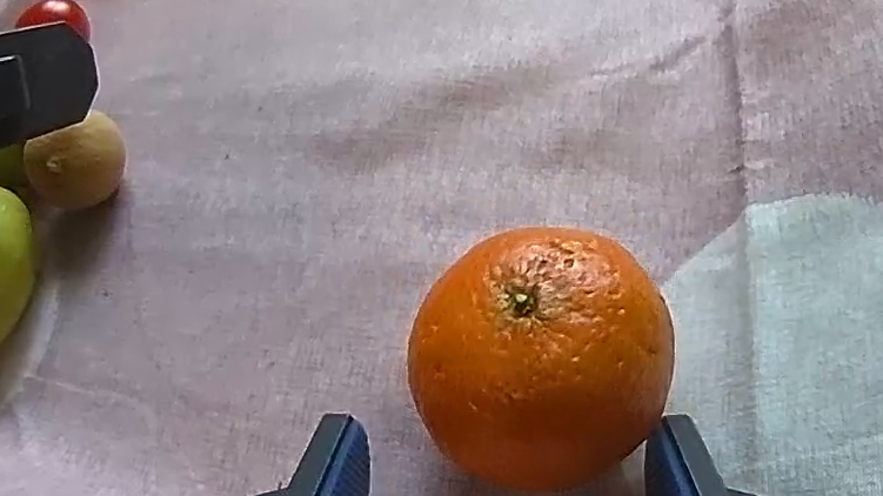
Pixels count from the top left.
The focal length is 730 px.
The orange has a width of 4.1 cm.
